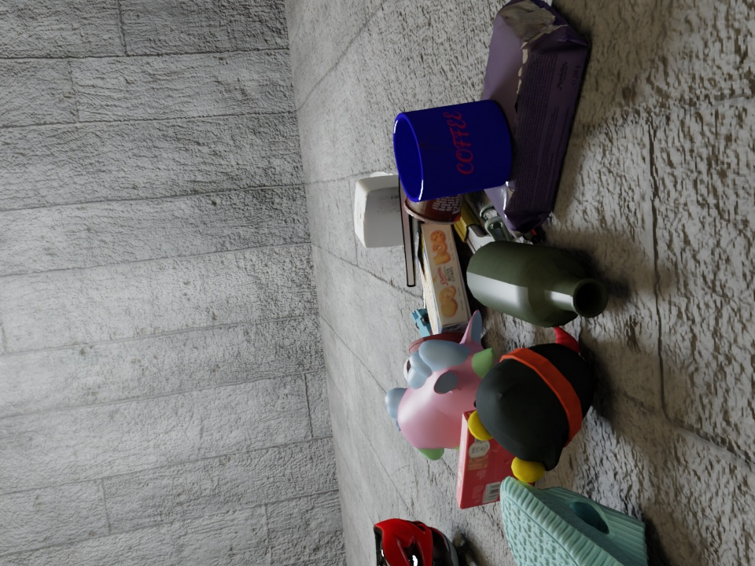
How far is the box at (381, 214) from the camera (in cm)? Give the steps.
Endpoints: (374, 173), (379, 248)
Actual size ≈ 12.4 cm
Size in the image = sqrt((379 - 374)^2 + (248 - 173)^2) = 75 px
Focal length ≈ 720 px
Distance from the camera = focal length * actual size / size in the image = 720 * 12.4 / 75 = 119.0 cm
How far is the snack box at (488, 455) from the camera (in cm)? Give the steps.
Endpoints: (471, 411), (465, 509)
Actual size ≈ 10.8 cm
Size in the image = sqrt((471 - 465)^2 + (509 - 411)^2) = 98 px
Distance from the camera = focal length * actual size / size in the image = 720 * 10.8 / 98 = 79.3 cm
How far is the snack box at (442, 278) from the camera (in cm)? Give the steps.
Endpoints: (428, 221), (452, 331)
Actual size ≈ 15.3 cm
Size in the image = sqrt((452 - 428)^2 + (331 - 221)^2) = 113 px
Distance from the camera = focal length * actual size / size in the image = 720 * 15.3 / 113 = 97.5 cm
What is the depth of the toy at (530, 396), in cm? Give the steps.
Endpoints: (569, 333), (480, 440)
Actual size ≈ 12.4 cm
Size in the image = sqrt((569 - 480)^2 + (440 - 333)^2) = 139 px
Distance from the camera = focal length * actual size / size in the image = 720 * 12.4 / 139 = 64.2 cm
